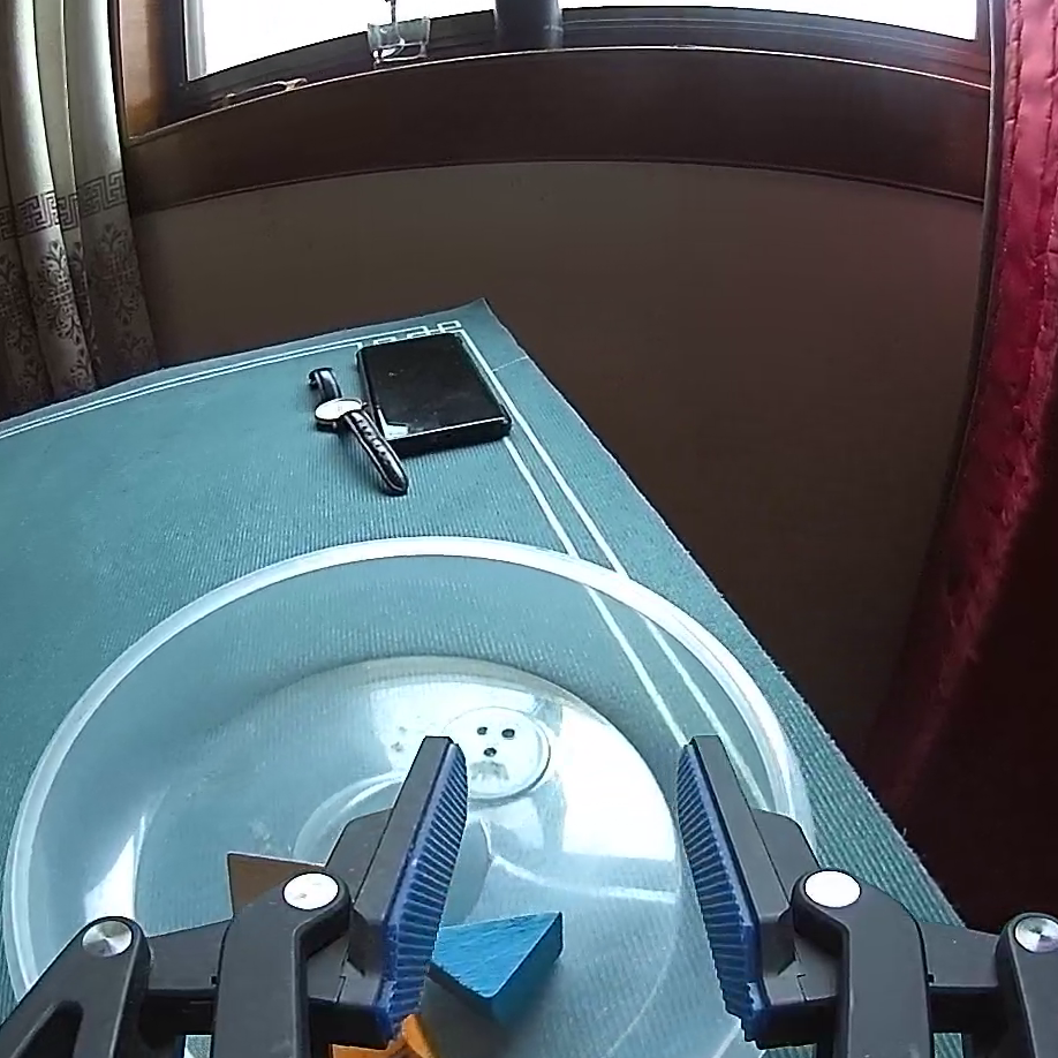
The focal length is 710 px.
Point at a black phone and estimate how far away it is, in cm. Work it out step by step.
Position in the image: (429, 392)
Edges: (370, 404), (489, 381)
Size in pixels = √((489 − 370)² + (404 − 381)²) = 121 px
Actual size ≈ 7.5 cm
Distance = focal length × actual size ÷ size in pixels = 710 × 7.5 ÷ 121 = 44.0 cm
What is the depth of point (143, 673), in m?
0.210
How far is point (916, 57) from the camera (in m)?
0.510
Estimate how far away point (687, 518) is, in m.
0.774
